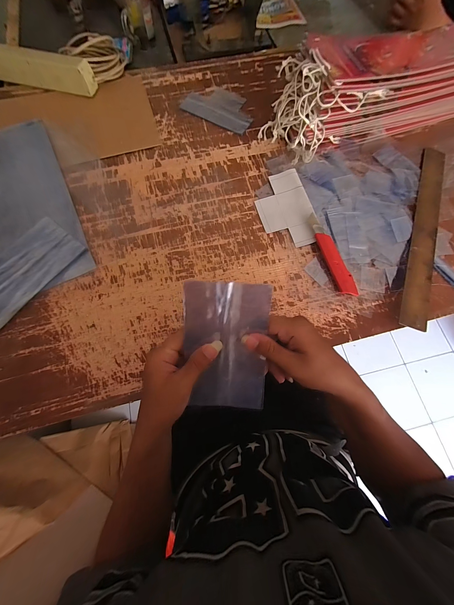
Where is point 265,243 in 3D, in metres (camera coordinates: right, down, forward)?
(0.077, -0.116, 0.436)

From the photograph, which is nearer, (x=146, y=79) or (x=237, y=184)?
(x=237, y=184)

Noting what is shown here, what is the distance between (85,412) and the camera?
362 mm

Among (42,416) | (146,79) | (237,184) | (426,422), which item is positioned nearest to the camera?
(42,416)

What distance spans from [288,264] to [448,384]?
145.7 cm

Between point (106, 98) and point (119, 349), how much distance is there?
0.593 meters

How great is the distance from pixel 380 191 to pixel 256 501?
1.953ft

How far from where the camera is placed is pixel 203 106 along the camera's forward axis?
0.526 metres

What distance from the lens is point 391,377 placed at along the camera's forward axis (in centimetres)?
127.8

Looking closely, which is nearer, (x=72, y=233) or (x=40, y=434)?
(x=72, y=233)

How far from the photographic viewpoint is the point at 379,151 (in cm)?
50.3

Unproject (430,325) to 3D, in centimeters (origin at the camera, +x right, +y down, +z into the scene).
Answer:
(122.4, 14.0, 132.9)

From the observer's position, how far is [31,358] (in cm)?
37.6

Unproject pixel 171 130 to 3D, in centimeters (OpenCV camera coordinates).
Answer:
(-12.8, -39.7, 51.0)

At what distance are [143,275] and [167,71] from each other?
565 millimetres

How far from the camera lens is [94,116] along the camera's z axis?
51.0 centimetres

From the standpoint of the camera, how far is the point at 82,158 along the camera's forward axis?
477 millimetres

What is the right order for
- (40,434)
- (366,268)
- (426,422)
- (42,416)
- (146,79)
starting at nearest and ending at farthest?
(42,416) → (366,268) → (146,79) → (40,434) → (426,422)

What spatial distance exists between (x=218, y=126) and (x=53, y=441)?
4.274 ft

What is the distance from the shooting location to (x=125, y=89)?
0.536m

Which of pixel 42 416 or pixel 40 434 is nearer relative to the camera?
pixel 42 416

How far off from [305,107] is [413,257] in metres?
0.349

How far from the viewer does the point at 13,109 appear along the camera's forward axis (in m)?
0.504
